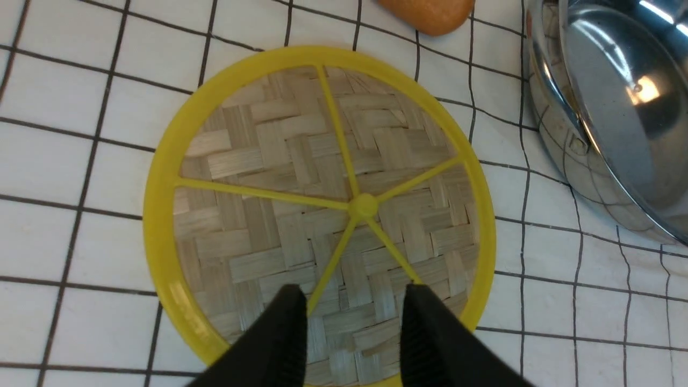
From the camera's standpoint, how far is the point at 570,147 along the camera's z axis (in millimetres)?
324

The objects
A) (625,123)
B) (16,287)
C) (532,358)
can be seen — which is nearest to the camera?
(16,287)

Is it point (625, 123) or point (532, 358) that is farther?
point (625, 123)

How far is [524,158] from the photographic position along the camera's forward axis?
0.365 metres

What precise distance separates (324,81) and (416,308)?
21.7 centimetres

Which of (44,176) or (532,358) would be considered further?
(532,358)

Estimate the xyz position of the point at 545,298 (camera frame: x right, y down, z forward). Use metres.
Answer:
(0.141, 0.070, 0.345)

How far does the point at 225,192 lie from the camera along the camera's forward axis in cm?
25.7

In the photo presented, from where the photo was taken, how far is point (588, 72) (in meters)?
0.403

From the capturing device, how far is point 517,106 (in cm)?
37.5

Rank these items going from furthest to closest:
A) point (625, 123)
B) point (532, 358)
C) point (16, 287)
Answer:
point (625, 123) > point (532, 358) > point (16, 287)

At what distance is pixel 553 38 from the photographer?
0.302 meters

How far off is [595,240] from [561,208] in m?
0.037

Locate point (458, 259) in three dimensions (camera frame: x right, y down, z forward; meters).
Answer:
(0.069, 0.037, 0.299)

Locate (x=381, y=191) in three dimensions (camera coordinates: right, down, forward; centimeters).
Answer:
(2.0, -0.5, 27.9)

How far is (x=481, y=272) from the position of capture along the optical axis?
0.309 metres

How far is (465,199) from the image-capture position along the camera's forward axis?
31.1 cm

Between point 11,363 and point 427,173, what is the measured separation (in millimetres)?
238

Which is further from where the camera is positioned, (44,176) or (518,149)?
(518,149)

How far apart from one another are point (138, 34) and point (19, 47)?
2.37 inches

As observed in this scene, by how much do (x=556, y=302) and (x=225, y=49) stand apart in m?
0.283

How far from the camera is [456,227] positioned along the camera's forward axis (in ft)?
0.991

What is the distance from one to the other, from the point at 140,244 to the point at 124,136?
0.060 m
